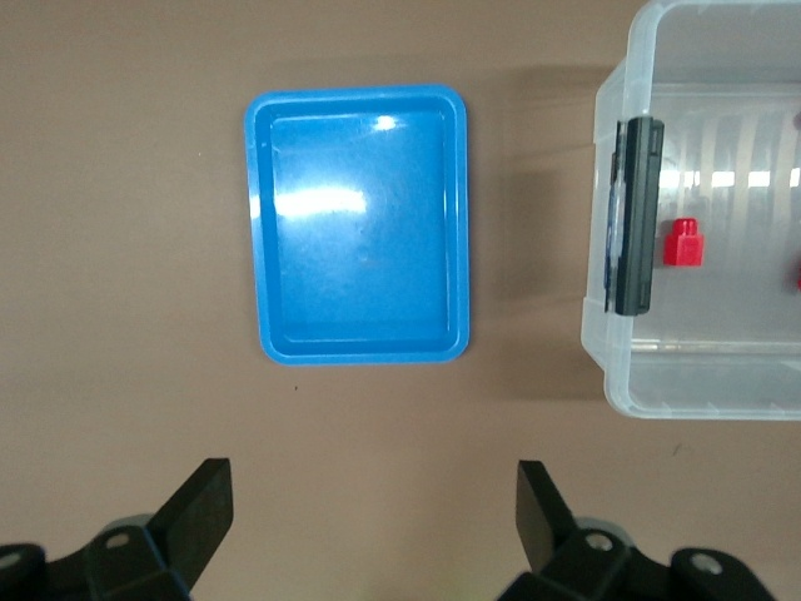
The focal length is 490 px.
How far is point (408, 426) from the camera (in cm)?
65.9
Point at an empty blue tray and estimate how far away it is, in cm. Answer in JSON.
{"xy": [364, 356], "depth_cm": 61.8}
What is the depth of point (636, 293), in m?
0.449
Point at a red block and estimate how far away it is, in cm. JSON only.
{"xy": [682, 242], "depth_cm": 57.2}
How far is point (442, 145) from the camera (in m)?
0.598
